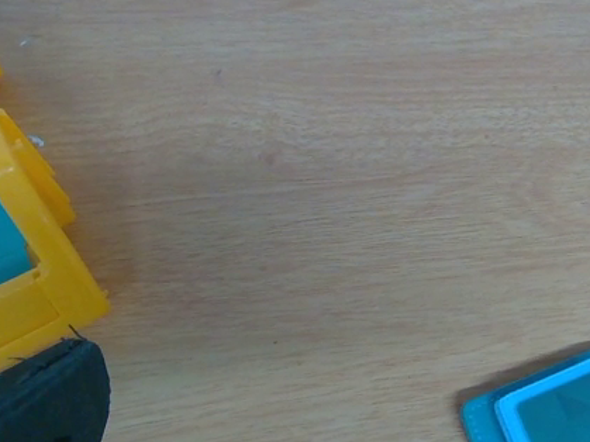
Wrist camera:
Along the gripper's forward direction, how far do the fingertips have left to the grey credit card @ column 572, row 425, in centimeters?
8.5 centimeters
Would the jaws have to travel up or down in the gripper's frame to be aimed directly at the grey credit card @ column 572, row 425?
down
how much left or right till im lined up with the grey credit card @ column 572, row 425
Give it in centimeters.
right by 8.3 centimeters
